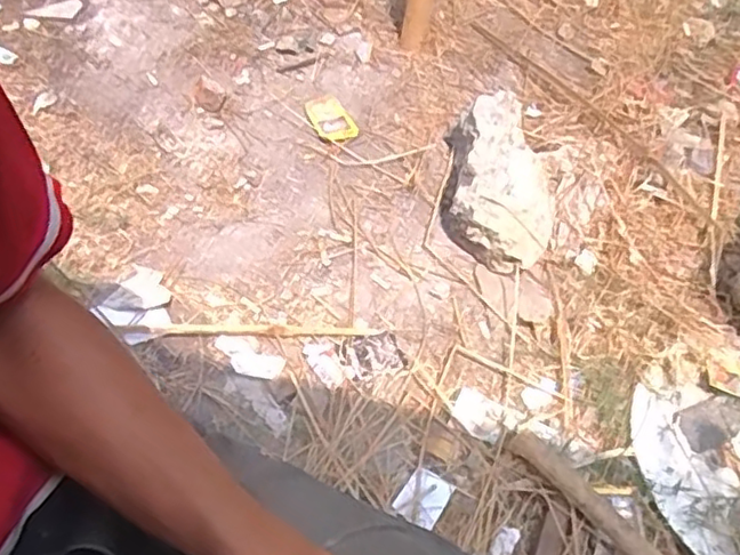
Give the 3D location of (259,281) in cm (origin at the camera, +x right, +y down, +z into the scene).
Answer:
(-16.2, 0.6, 102.4)

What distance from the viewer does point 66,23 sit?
1.21m

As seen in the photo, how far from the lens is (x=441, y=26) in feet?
4.46

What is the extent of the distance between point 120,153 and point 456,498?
2.362ft

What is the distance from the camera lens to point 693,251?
1.14 meters

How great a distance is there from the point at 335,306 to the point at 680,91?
0.84 m

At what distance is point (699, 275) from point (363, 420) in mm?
603

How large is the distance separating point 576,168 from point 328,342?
0.55 metres

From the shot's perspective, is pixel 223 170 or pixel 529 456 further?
pixel 223 170

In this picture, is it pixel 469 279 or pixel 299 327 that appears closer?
pixel 299 327

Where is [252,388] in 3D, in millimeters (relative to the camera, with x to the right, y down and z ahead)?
(-154, 147, 916)

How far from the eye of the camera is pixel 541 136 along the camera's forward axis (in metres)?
1.26

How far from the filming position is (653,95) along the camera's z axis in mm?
1330

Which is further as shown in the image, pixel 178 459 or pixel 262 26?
pixel 262 26

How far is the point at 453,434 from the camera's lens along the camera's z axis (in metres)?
0.92

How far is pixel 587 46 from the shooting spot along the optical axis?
1.41m

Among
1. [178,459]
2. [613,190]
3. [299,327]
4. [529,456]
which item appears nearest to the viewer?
[178,459]

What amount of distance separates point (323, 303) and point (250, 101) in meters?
0.41

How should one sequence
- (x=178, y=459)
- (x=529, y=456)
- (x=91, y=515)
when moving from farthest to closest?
(x=529, y=456) → (x=91, y=515) → (x=178, y=459)

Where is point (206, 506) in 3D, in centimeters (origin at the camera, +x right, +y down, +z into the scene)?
(-9.2, 12.8, 38.9)

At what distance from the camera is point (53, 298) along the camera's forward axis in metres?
0.43

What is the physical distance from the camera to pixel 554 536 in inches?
33.17

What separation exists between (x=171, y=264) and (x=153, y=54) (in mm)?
432
